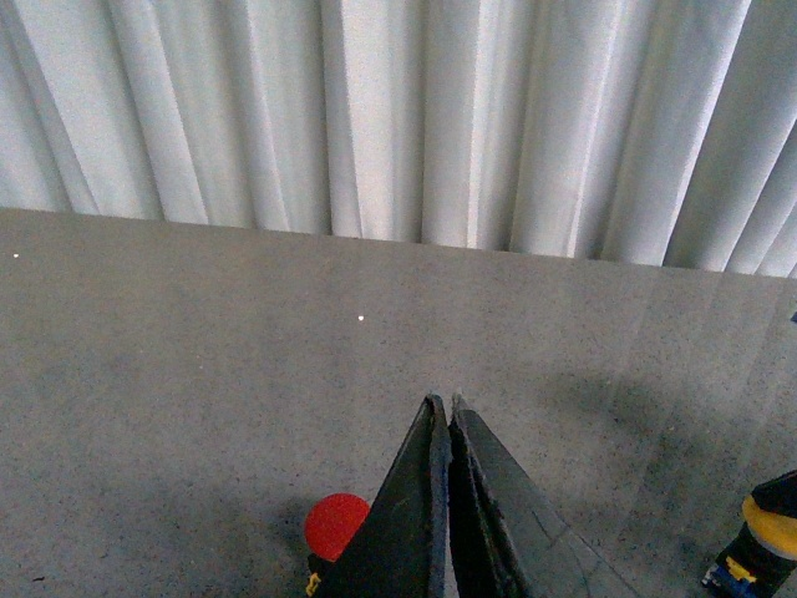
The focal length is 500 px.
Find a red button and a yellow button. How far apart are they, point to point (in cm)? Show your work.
Red button: pixel (338, 522), depth ≈ 26.2 cm
Yellow button: pixel (773, 525), depth ≈ 26.8 cm
Gap across the image ≈ 23.6 cm
Depth gap = 26.8 - 26.2 = 0.6 cm
Distance = sqrt(gap across the image^2 + depth gap^2) = sqrt(23.6^2 + 0.6^2) = 23.6 cm
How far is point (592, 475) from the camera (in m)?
0.38
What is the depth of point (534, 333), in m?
0.55
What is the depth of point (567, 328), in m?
0.56
